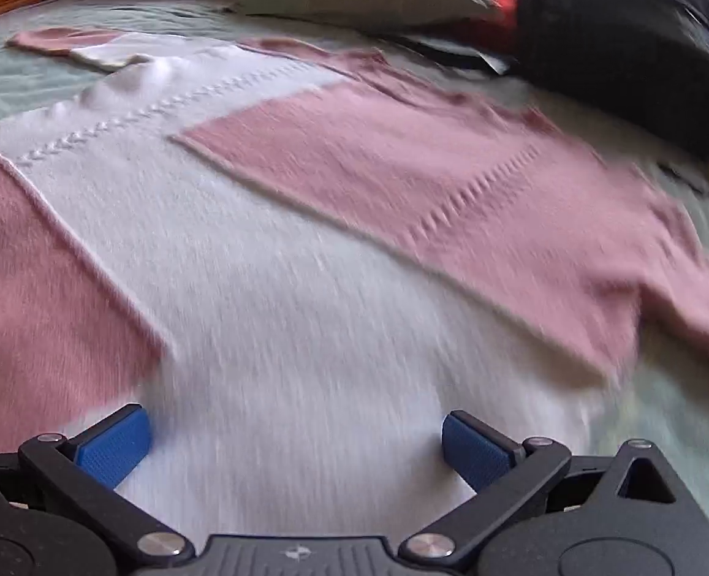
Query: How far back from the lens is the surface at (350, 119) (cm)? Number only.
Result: 31.4
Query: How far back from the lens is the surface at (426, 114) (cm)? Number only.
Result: 34.7
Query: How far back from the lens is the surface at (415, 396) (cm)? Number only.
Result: 15.6
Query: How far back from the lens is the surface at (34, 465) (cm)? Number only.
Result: 6.6
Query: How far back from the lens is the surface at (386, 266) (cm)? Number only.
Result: 20.1
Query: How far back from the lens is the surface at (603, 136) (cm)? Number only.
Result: 43.0
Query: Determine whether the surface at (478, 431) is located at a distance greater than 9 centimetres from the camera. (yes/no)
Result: yes
